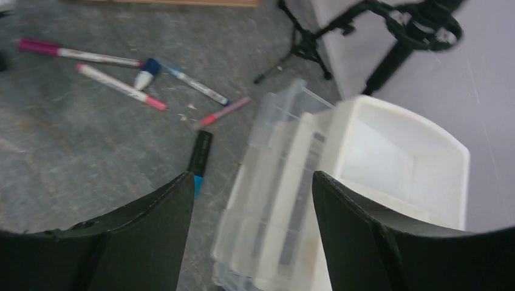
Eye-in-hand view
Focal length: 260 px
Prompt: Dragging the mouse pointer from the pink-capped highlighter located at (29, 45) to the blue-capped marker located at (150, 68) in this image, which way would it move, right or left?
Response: right

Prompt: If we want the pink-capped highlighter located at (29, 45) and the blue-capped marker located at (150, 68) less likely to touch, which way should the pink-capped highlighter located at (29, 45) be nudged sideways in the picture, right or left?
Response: left

